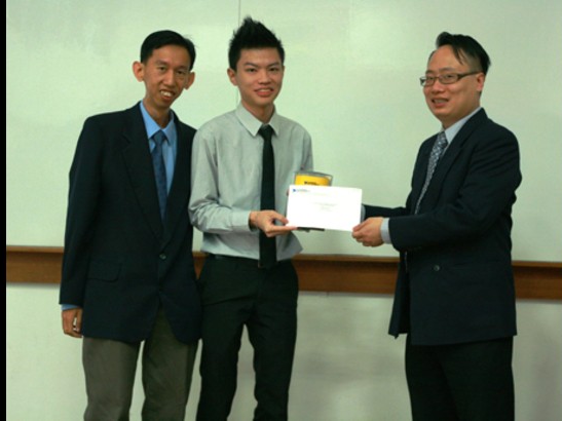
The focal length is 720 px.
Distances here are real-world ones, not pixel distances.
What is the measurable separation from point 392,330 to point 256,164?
693 mm

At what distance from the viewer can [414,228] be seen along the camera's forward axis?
2.14 m

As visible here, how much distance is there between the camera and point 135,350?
234cm

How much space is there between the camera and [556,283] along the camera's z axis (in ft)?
10.2

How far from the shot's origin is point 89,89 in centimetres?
329

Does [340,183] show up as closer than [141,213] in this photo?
No

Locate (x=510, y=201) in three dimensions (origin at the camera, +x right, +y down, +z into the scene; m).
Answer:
(0.69, -0.03, 2.17)

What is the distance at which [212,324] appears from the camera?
2.34m

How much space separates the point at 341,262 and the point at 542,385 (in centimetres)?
104

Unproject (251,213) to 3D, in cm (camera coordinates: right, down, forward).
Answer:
(-9, 1, 226)

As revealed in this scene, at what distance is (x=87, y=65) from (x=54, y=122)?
303 mm

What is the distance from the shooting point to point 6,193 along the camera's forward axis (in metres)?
3.33

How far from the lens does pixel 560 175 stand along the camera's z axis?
3.13m

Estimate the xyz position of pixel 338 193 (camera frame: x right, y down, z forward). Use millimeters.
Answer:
(181, -53, 2272)

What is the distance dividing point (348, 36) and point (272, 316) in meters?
1.43

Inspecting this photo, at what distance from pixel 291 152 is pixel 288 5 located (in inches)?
39.9

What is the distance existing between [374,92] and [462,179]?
1.10m

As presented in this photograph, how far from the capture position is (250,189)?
2.37m

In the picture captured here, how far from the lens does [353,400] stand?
3206 mm

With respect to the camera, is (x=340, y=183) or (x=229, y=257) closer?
(x=229, y=257)

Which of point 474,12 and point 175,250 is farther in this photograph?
point 474,12
